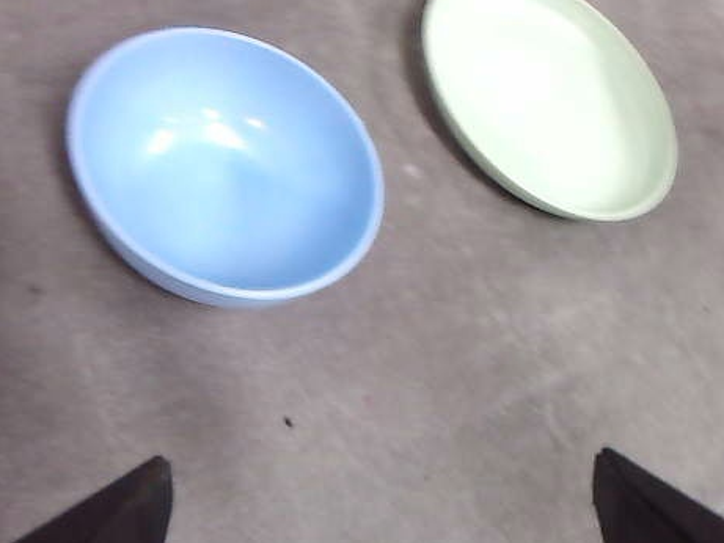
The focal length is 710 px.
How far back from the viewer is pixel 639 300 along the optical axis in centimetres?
46.4

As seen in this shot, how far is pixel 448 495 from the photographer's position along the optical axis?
1.144 ft

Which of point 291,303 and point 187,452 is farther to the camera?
point 291,303

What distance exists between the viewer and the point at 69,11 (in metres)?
0.380

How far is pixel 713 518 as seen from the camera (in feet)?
0.306

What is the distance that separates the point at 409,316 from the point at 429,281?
0.028 meters

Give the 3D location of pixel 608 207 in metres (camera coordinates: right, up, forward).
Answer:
(0.164, 0.042, 0.473)

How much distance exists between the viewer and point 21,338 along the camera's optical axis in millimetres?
301

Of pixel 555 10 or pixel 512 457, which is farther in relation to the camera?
pixel 555 10

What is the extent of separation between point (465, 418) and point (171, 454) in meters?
0.151

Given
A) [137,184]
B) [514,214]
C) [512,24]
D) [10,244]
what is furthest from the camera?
[512,24]

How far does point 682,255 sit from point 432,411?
0.818 feet

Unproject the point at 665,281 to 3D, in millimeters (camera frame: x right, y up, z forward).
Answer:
(207, -7, 483)

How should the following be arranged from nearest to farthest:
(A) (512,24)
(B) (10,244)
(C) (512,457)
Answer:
(B) (10,244), (C) (512,457), (A) (512,24)

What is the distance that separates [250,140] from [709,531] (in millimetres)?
317

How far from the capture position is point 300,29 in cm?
44.2

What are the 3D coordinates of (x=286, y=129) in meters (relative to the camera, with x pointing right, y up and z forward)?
(-0.038, 0.073, 0.371)

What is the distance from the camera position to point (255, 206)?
36.4cm

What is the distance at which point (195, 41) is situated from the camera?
1.116 feet

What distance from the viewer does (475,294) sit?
16.15 inches

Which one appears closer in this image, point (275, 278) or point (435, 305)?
point (275, 278)

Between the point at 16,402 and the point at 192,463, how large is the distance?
0.242 feet
